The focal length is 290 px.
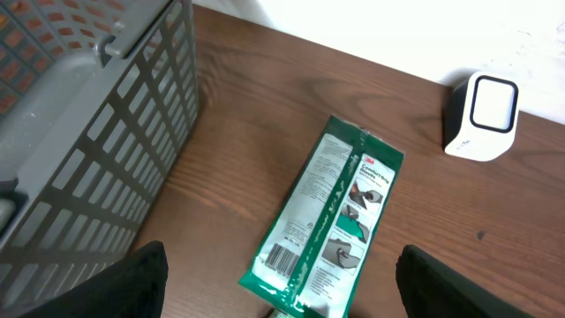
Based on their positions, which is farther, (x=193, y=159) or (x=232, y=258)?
(x=193, y=159)

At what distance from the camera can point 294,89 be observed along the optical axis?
503 mm

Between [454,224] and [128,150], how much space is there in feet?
1.509

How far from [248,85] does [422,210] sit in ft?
1.152

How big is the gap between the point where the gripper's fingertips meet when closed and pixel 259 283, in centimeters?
28.6

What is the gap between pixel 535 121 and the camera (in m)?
0.539

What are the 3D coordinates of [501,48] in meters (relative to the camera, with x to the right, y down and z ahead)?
(0.337, -0.172, 0.440)

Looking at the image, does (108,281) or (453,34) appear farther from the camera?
(453,34)

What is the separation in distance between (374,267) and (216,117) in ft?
1.086

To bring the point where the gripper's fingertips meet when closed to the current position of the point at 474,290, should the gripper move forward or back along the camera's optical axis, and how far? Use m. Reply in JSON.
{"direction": "back", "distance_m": 0.031}

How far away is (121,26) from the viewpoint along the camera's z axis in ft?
0.553

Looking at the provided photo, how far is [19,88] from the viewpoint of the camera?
1.300 feet

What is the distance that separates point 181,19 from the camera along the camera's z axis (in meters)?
0.248

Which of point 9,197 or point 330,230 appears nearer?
point 9,197

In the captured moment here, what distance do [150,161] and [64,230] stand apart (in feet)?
0.392

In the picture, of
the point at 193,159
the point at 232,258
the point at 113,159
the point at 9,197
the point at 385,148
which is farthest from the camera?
the point at 385,148

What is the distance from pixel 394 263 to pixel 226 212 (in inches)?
9.98

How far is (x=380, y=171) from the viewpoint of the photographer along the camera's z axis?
454 millimetres

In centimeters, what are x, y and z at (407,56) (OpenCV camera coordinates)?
(21.8, -18.1, 50.5)

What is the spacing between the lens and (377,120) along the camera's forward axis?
0.499m

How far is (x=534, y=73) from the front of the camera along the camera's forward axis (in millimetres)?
462

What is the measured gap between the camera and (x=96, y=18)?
0.379 metres

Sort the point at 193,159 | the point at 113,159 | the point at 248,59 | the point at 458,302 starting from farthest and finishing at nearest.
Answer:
the point at 248,59
the point at 193,159
the point at 113,159
the point at 458,302

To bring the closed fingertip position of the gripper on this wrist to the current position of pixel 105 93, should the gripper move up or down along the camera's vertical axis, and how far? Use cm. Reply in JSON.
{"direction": "up", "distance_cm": 7.1}

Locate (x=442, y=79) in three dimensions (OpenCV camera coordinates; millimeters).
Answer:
(296, -148, 532)

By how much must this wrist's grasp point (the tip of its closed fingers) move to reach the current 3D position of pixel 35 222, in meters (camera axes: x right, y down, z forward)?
(-0.142, 0.002, 0.067)

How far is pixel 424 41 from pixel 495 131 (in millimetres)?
182
